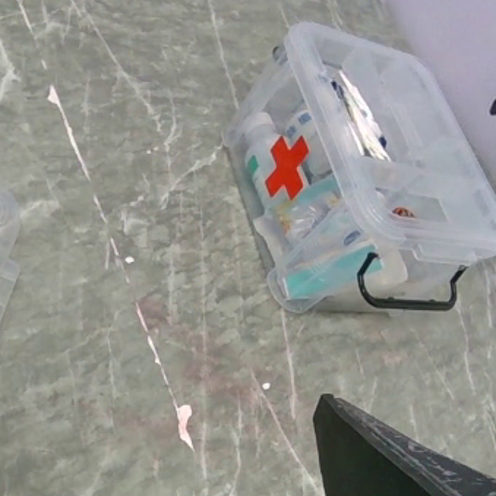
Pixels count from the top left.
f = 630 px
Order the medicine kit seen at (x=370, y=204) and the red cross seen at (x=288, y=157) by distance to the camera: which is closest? The medicine kit.
